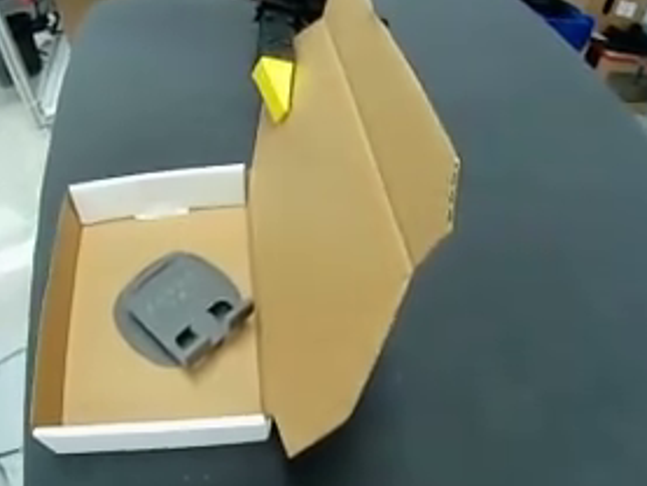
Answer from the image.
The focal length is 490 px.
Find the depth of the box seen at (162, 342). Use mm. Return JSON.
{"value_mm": 300}

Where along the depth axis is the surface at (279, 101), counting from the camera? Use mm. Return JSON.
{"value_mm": 306}

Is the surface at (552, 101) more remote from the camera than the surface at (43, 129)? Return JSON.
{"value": false}

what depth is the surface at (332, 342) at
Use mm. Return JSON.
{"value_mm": 205}

